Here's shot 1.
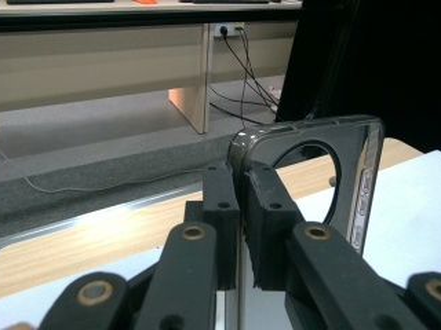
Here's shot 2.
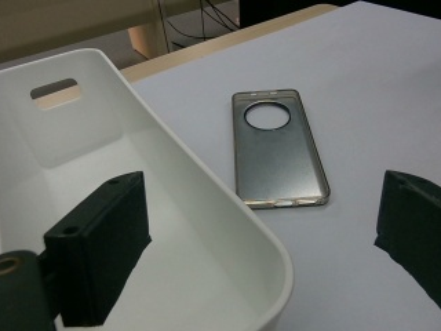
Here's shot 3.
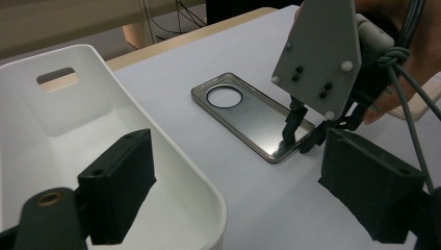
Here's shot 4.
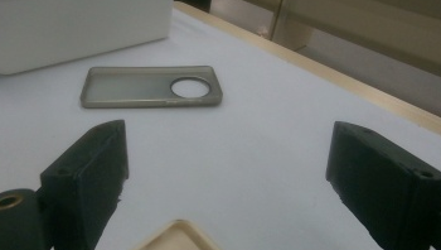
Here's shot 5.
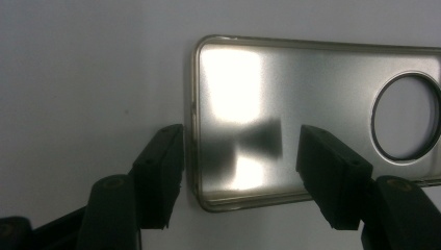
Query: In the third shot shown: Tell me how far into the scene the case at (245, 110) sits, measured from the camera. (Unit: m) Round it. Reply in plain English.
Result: Its depth is about 0.3 m.
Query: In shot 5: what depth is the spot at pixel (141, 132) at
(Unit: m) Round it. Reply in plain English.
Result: It's roughly 0.1 m from the lens.
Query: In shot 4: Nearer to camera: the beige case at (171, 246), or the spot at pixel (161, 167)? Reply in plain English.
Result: The beige case at (171, 246).
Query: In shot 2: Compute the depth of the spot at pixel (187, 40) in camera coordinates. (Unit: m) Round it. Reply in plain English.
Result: About 2.1 m.
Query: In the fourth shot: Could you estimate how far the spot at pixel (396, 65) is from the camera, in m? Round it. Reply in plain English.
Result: I'd estimate 2.2 m.
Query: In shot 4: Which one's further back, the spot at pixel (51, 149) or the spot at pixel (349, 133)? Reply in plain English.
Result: The spot at pixel (51, 149) lies farther out.
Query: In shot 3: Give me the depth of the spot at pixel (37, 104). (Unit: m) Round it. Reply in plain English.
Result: Looks like 0.3 m.
